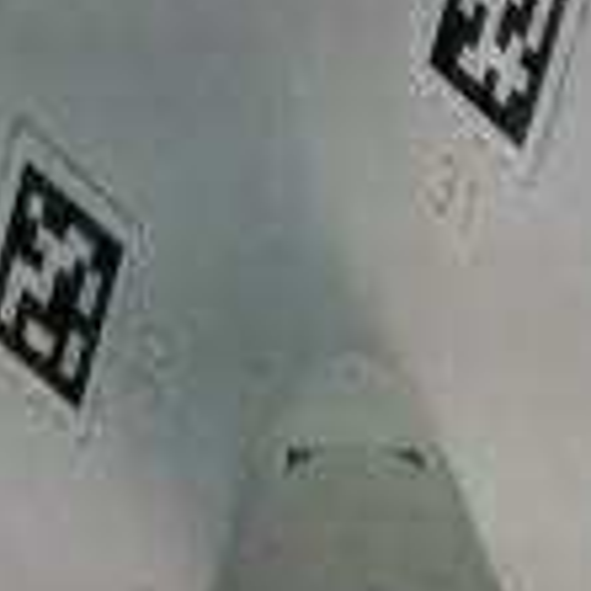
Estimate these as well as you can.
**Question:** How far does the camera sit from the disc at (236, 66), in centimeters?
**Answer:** Approximately 16.1 centimeters.

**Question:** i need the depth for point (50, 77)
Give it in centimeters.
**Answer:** Around 16.2 centimeters.

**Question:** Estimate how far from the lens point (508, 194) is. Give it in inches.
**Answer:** The depth is 6.3 inches.

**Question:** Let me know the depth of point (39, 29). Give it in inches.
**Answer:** Depth: 6.4 inches.

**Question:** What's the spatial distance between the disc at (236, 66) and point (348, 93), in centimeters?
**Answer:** I get 2.1 centimeters.

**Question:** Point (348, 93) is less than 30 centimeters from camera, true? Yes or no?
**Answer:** yes

